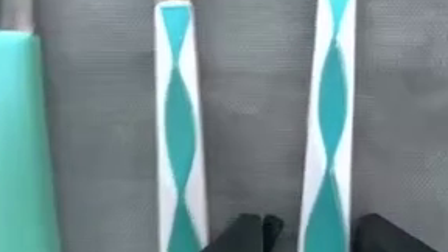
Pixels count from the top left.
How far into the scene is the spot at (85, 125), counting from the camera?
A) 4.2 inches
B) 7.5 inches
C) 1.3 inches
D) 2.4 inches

A) 4.2 inches

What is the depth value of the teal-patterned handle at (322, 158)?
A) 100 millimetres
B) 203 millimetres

A) 100 millimetres

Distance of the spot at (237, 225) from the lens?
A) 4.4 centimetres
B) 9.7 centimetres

B) 9.7 centimetres

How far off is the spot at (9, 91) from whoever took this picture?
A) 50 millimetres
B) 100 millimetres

B) 100 millimetres

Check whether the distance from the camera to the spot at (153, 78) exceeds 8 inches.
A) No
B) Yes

A) No

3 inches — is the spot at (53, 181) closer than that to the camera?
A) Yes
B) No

B) No

